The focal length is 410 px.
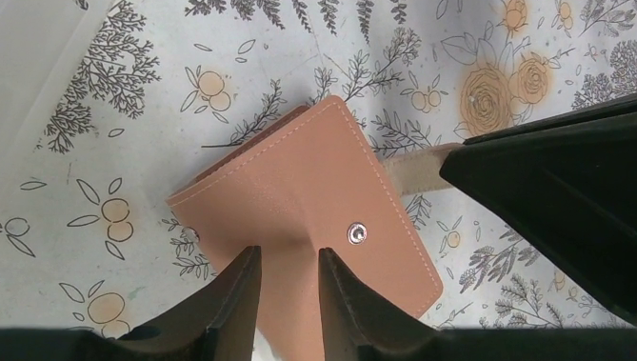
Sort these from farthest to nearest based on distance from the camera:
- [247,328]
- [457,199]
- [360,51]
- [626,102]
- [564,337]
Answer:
1. [457,199]
2. [360,51]
3. [626,102]
4. [247,328]
5. [564,337]

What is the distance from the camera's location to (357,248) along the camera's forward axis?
16.7cm

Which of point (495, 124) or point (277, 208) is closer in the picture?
point (277, 208)

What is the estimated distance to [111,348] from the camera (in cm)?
3.4

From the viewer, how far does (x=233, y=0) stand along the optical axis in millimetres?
166

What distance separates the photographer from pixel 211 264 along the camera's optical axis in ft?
0.49

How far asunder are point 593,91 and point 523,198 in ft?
0.60

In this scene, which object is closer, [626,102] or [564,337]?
[564,337]

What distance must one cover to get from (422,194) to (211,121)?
11.3 cm

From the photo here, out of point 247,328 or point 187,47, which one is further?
point 187,47

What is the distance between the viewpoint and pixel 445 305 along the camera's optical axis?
0.22 m

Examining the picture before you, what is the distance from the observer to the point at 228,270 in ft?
0.37

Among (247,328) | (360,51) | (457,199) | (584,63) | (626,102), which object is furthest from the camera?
(584,63)

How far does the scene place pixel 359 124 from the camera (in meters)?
0.20

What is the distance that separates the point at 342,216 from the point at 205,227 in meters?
0.05

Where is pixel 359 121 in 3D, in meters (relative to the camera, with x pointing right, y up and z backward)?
(0.019, 0.027, -0.196)

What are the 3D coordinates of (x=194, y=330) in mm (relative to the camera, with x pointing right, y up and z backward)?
(-23, -28, -72)

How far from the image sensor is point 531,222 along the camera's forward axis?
5.86 inches

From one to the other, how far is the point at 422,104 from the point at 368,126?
35 mm

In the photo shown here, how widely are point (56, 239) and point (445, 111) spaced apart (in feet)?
0.61

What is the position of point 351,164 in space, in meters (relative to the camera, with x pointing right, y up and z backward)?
(0.013, 0.006, -0.164)

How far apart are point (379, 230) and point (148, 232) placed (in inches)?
3.63

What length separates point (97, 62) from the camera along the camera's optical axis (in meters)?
0.14
